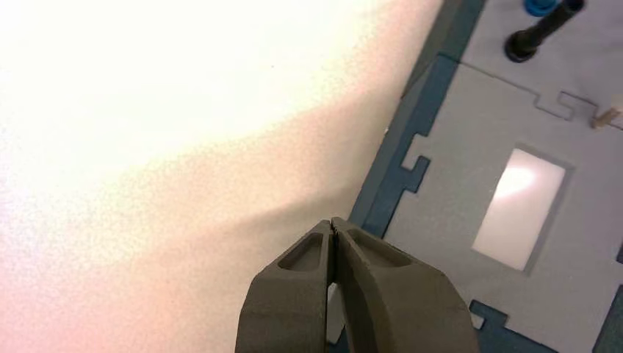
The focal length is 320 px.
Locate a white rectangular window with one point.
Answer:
(520, 208)

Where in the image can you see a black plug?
(540, 30)

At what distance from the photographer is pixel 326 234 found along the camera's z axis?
0.389 ft

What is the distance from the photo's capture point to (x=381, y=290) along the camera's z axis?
7.7 centimetres

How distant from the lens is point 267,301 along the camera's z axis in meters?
0.07

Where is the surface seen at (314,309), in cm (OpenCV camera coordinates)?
(0.1, 3.0, 7.1)

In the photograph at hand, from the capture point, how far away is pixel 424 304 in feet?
0.24

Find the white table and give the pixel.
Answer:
(169, 148)

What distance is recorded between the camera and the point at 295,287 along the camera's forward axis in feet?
0.26

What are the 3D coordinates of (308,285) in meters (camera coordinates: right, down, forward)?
(0.000, 0.027, 0.080)

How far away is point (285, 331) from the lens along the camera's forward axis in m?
0.07

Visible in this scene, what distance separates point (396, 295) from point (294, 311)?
2.4 centimetres

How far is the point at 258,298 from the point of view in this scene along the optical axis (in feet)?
0.24

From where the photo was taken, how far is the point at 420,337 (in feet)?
0.23
